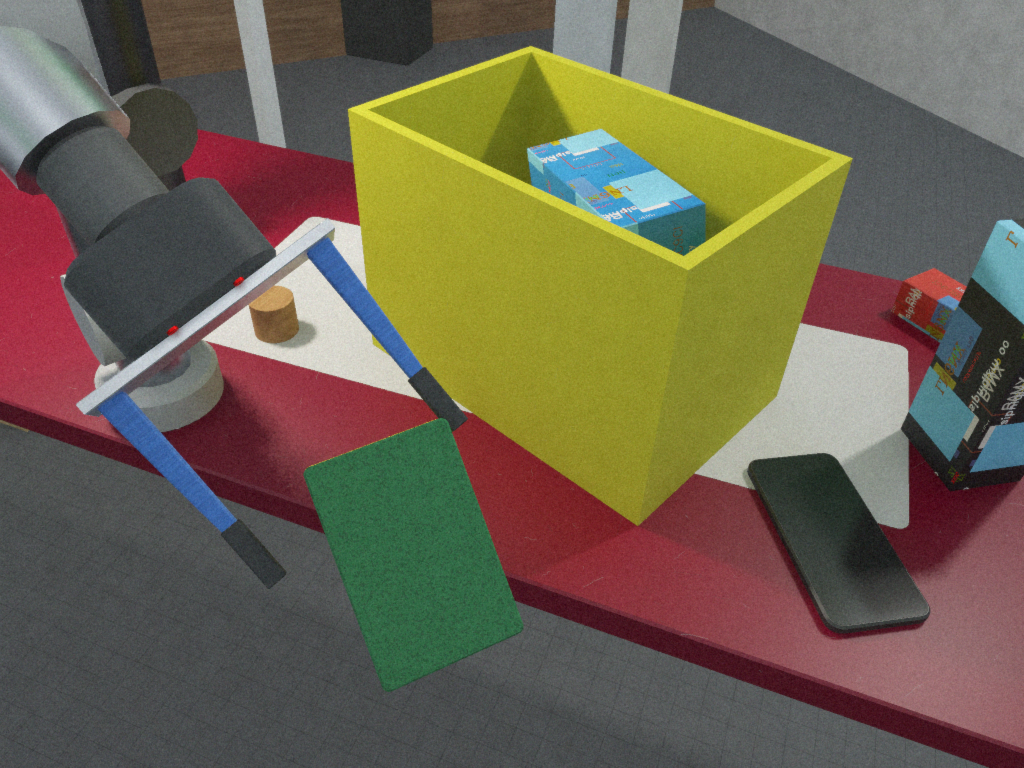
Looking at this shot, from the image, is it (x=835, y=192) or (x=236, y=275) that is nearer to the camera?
(x=236, y=275)

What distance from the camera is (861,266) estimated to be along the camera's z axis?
2346 millimetres

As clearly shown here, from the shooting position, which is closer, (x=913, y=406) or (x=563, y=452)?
(x=563, y=452)

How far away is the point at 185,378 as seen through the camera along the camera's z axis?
65.6 cm

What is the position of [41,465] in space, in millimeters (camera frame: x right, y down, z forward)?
(-962, 167, 1687)

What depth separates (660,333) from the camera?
49.3 centimetres

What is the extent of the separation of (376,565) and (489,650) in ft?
3.622

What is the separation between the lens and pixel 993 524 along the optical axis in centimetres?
61.1

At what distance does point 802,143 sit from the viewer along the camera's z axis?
0.584 m

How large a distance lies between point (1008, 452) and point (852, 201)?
7.345 feet

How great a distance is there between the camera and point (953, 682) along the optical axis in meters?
0.513

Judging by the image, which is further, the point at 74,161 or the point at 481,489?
the point at 481,489

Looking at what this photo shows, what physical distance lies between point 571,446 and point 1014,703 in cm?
32.0

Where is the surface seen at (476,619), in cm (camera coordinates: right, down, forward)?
(-1.6, 10.4, 36.6)

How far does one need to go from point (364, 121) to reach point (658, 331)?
27.3 cm

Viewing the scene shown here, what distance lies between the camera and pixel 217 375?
67.7 cm

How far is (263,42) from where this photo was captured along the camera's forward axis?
7.169 feet
